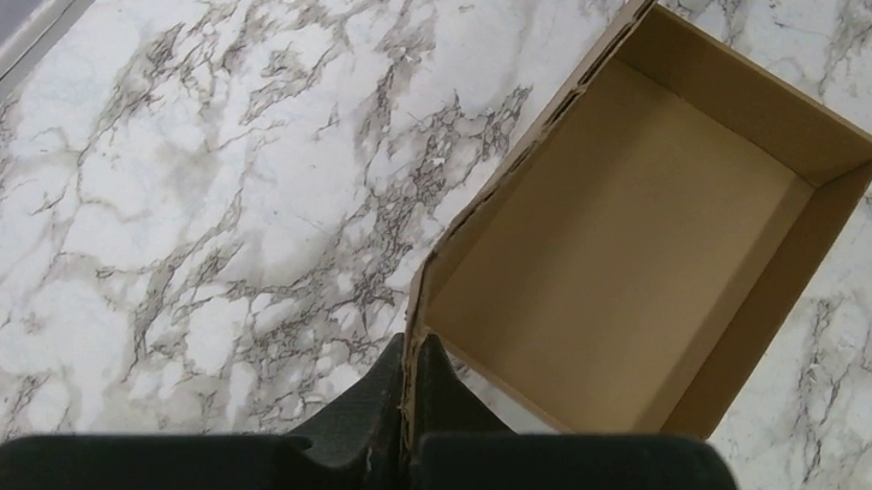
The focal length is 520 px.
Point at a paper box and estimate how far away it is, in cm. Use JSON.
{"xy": [638, 214], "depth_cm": 37.0}
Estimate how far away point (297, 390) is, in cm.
35.9
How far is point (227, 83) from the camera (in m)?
0.397
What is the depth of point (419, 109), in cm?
39.1
